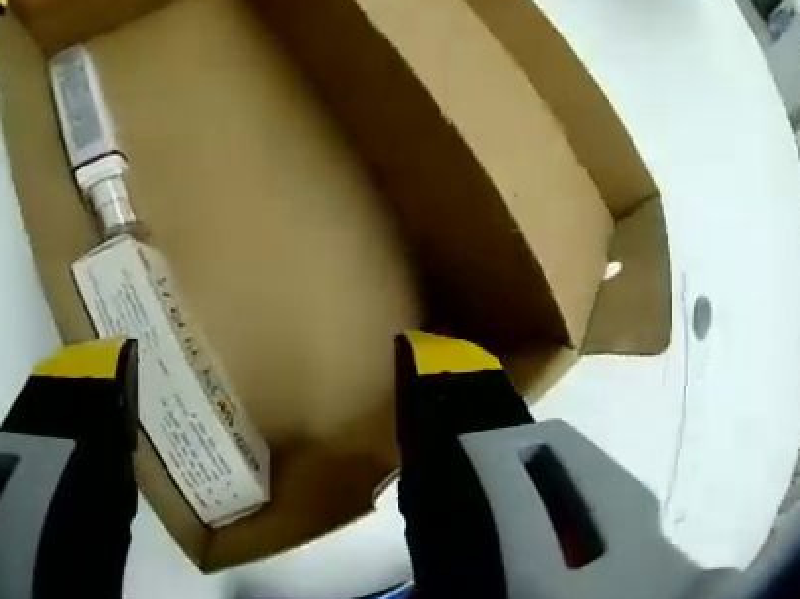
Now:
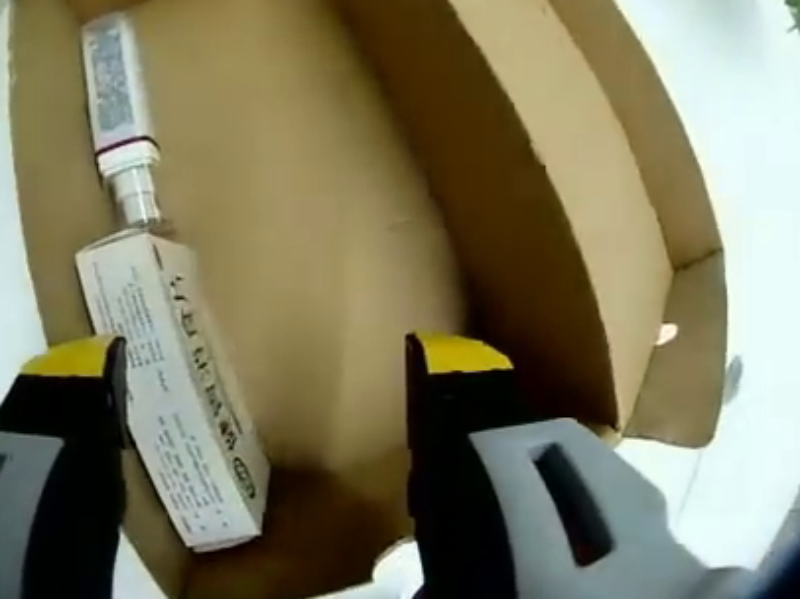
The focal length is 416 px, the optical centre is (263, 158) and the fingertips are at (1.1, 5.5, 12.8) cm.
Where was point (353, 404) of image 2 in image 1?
[329, 378]
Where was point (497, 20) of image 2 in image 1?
[410, 23]
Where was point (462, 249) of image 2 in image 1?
[409, 226]
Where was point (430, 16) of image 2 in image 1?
[351, 27]
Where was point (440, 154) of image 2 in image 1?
[379, 147]
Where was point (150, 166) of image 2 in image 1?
[122, 175]
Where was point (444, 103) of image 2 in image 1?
[375, 101]
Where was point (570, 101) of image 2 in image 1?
[488, 86]
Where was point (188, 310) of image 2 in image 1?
[174, 304]
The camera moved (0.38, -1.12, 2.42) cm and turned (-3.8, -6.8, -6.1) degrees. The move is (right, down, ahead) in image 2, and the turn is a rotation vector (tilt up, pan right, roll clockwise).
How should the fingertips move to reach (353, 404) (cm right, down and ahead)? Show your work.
Match in image 1: (329, 378)
Lens distortion: too large to triangulate
Depth: about 16.0 cm
Right of the camera: about 4.0 cm
Down from the camera: about 11.1 cm
From the fingertips = (right, down, depth) - fingertips = (4.0, 11.1, 16.0) - (1.1, 5.5, 12.8) = (2.9, 5.6, 3.2) cm
Between the fingers? no
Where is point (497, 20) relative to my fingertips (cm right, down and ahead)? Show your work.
Match in image 1: (410, 23)
Lens distortion: too large to triangulate
Depth: about 13.5 cm
Right of the camera: about 8.9 cm
Down from the camera: about -5.3 cm
From the fingertips = (right, down, depth) - fingertips = (8.9, -5.3, 13.5) - (1.1, 5.5, 12.8) = (7.8, -10.8, 0.7) cm
Between the fingers? no
